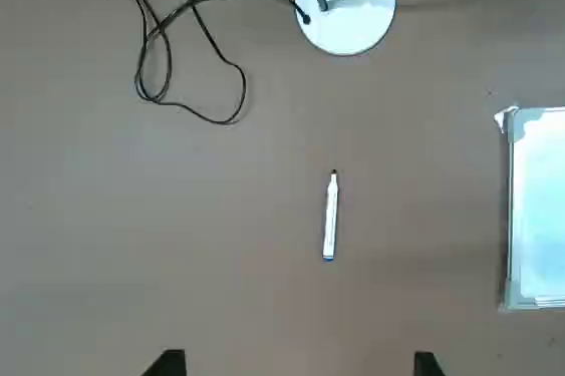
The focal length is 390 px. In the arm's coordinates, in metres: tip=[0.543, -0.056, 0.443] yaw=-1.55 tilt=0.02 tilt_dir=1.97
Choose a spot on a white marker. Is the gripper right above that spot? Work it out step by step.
White marker: at (333, 188)
Where the gripper would land: (328, 225)
Gap right in the picture: about 0.007 m
Gap up in the picture: about 0.056 m
Picture right, in the arm's axes = (cos(yaw), sin(yaw)) = (cos(-1.55), sin(-1.55)) = (0.021, -1.000)
Picture up, in the arm's axes = (-sin(yaw), cos(yaw)) = (1.000, 0.021)
Move = gap right * picture right + gap up * picture up = 0.007 * (0.021, -1.000) + 0.056 * (1.000, 0.021) = (0.056, -0.006) m
Target = tip + move = (0.543, -0.056) + (0.056, -0.006) = (0.599, -0.062) m
Distance to move = sqrt(0.056^2 + (-0.006)^2) = 0.056 m
Lined up (within 0.02 m)? 0.056 >= 0.02, so no
